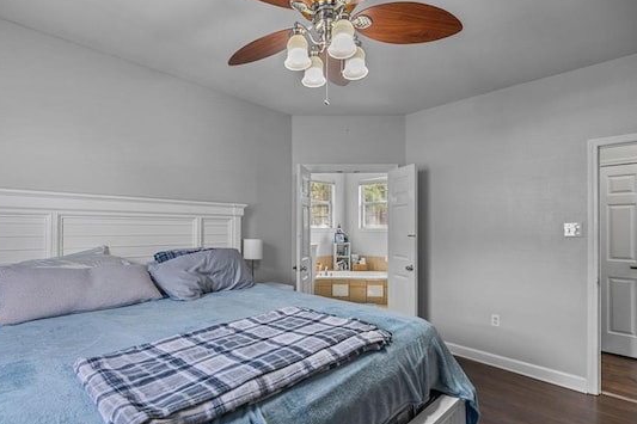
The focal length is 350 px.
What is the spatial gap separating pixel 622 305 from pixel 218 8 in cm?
454

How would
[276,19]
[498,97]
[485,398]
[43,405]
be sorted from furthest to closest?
[498,97]
[485,398]
[276,19]
[43,405]

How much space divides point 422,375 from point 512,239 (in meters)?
2.28

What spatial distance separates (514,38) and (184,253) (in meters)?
2.81

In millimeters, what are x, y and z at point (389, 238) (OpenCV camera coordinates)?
(811, 313, 4204)

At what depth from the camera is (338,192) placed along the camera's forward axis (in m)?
6.80

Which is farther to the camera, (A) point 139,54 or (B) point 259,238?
(B) point 259,238

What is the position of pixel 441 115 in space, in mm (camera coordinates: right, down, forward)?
(1297, -1025, 3937)

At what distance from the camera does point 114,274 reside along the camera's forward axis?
6.51ft

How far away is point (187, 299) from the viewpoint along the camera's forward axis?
7.08ft

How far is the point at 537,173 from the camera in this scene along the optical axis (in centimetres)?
330

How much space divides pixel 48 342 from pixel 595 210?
3708 millimetres

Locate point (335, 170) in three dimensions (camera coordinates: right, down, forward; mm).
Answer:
(178, -471, 4088)

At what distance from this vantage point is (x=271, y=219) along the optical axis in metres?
3.78

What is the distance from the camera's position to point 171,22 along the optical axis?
2242 mm

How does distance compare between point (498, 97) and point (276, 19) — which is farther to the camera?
point (498, 97)

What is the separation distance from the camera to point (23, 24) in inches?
86.8

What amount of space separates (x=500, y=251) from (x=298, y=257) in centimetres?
199

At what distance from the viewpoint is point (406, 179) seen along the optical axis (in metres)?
3.91

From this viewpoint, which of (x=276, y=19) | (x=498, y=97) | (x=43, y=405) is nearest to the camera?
(x=43, y=405)

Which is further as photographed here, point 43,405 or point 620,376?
point 620,376

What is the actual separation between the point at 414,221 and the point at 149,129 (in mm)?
2682

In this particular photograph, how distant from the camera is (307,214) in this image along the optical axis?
13.3ft
